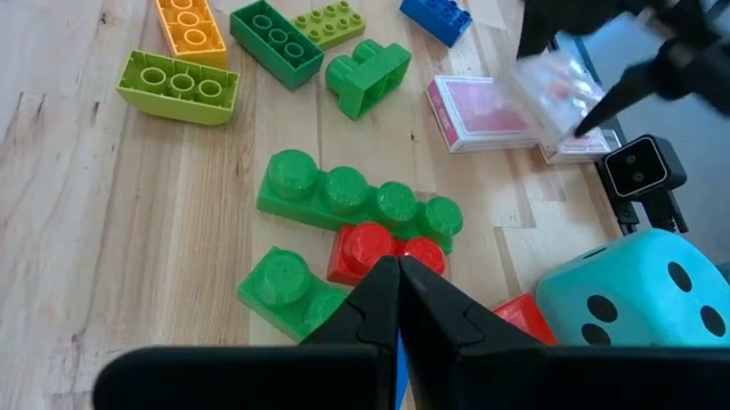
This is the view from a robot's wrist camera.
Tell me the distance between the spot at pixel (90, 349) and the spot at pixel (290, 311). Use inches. roughly 3.7 inches
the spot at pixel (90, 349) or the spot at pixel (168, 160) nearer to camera the spot at pixel (90, 349)
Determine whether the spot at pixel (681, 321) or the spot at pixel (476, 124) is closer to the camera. the spot at pixel (681, 321)
